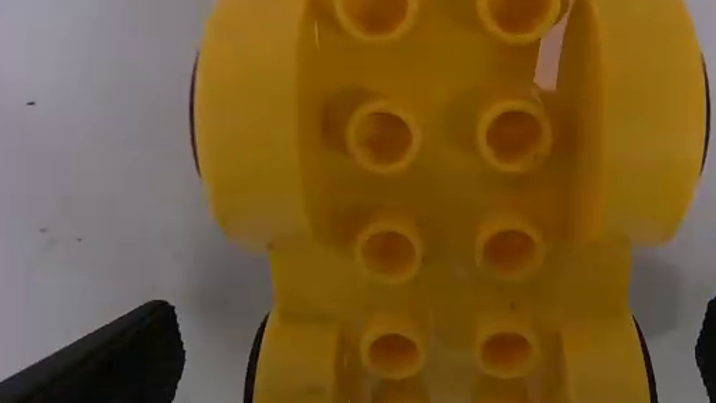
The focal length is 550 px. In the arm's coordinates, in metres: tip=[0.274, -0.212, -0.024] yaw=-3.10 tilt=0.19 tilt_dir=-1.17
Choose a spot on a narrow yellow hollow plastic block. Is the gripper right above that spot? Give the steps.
Narrow yellow hollow plastic block: pixel (447, 207)
Where the gripper would land: (442, 329)
Offset right in the image ≈ 0.002 m
Offset up in the image ≈ 0.030 m
Image right, in the arm's axes = (cos(yaw), sin(yaw)) = (cos(-3.10), sin(-3.10)) = (-0.999, -0.042)
Image up, in the arm's axes = (-sin(yaw), cos(yaw)) = (0.042, -0.999)
Move = offset right · image right + offset up · image up = 0.002 · (-0.999, -0.042) + 0.030 · (0.042, -0.999) = (-0.001, -0.030) m
Target = tip + move = (0.274, -0.212) + (-0.001, -0.030) = (0.273, -0.242) m
Length of the move = √((-0.001)² + (-0.030)²) = 0.030 m
Lined up (within 0.02 m)? 0.030 ≥ 0.02, so no
